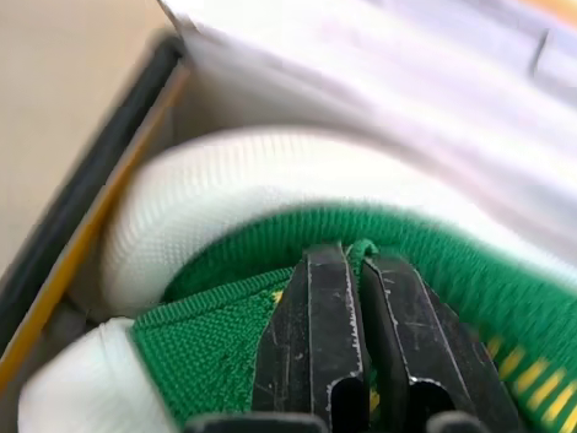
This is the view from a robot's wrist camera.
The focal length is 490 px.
Prompt: For this image, is the surface at x=495, y=313 less than 7 cm away from the camera?
Response: No.

Prompt: For this image, is the surface at x=368, y=252 less than 30 cm away from the camera?
Response: Yes.

Prompt: For this image, is the surface at x=313, y=340 less than 9 cm away from the camera?
Response: Yes.

Prompt: For this image, is the surface at x=17, y=303 less than 20 cm away from the camera?
Response: Yes.

